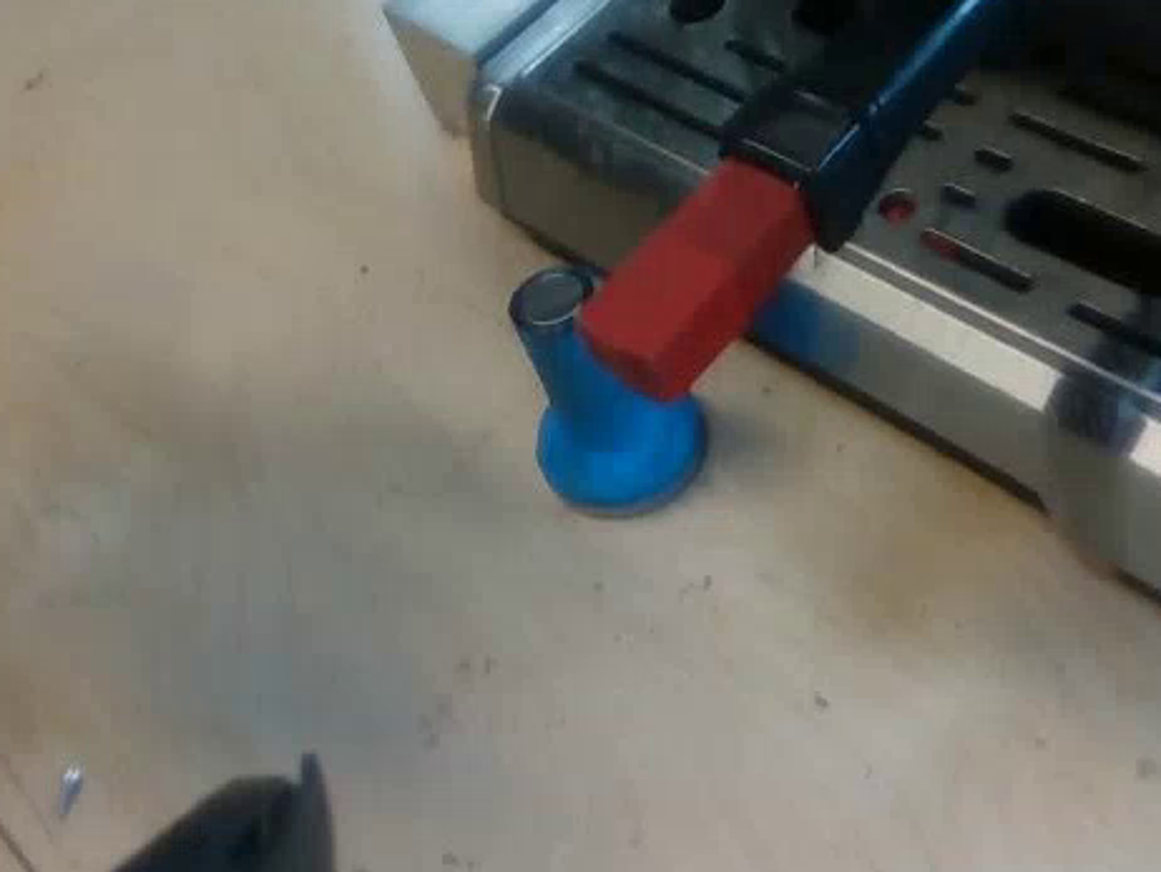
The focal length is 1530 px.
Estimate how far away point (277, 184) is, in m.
0.574
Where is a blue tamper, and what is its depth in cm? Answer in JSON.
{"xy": [619, 451], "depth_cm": 44.2}
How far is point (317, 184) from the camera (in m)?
0.569
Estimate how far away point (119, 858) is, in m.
0.429
